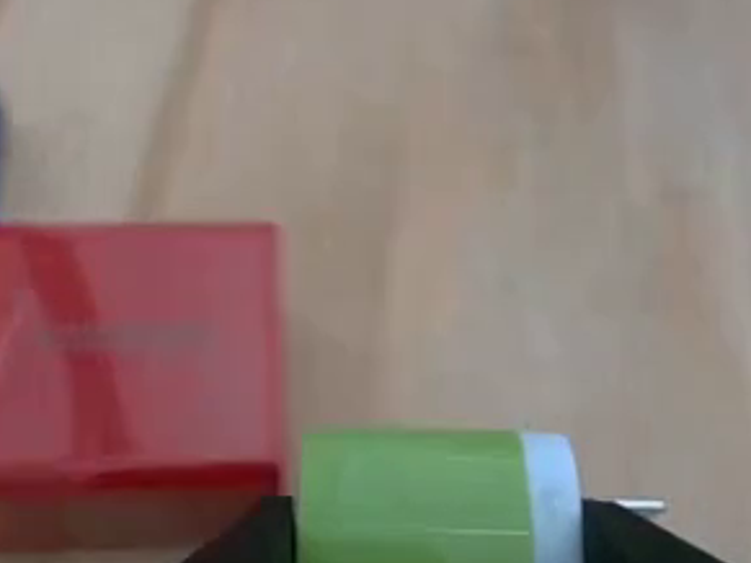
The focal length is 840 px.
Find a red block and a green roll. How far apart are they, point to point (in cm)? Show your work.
Red block: at (81, 432), depth ≈ 11.3 cm
Green roll: at (437, 510), depth ≈ 10.0 cm
Offset in the image plane ≈ 4.8 cm
Depth offset = 11.3 − 10.0 = 1.3 cm
Total distance = √(offset in the image plane² + depth offset²) = √(4.8² + 1.3²) = 5.0 cm
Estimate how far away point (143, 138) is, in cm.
17.1
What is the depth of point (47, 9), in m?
0.187
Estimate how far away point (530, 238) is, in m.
0.166
